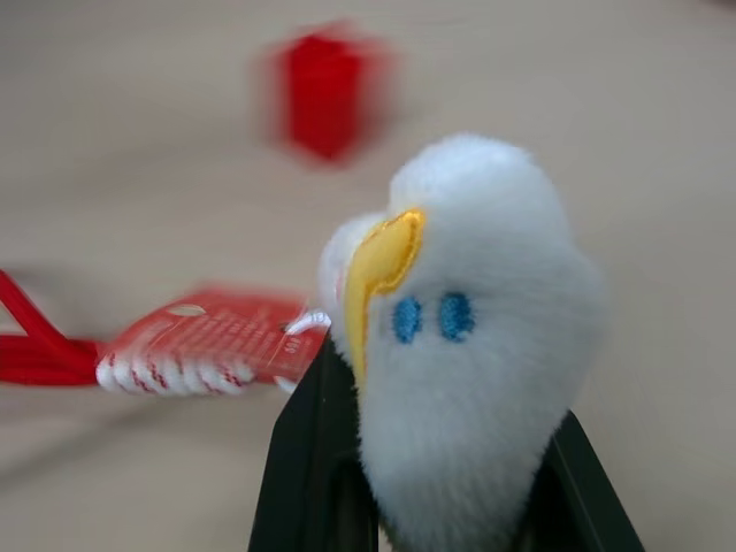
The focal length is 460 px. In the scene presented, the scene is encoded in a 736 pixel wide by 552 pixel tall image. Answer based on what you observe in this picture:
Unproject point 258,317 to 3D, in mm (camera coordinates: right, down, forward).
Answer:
(-31, 12, 135)

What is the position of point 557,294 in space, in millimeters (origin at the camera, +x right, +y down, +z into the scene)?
(24, 2, 57)

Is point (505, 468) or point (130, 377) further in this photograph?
point (130, 377)

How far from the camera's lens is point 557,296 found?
5.7cm

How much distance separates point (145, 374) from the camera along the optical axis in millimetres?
121

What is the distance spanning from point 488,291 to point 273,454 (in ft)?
0.115

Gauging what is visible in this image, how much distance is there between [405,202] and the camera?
6.7 cm

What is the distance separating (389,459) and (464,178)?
0.039 m

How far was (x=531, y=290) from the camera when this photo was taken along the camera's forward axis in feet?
0.187

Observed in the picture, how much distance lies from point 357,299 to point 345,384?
13 millimetres

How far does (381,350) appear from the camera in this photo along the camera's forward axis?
61 mm

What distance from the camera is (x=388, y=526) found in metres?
0.063

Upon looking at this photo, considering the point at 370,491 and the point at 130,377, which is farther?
the point at 130,377

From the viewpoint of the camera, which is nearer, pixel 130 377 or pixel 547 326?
pixel 547 326

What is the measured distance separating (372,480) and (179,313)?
0.099m

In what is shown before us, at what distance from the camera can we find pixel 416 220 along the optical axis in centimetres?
6.2

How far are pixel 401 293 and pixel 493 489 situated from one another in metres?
0.028

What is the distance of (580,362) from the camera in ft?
0.191

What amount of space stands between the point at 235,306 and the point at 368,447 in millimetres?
91

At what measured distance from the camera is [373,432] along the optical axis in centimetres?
6.0

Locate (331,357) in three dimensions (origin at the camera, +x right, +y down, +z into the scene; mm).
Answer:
(-5, 13, 75)
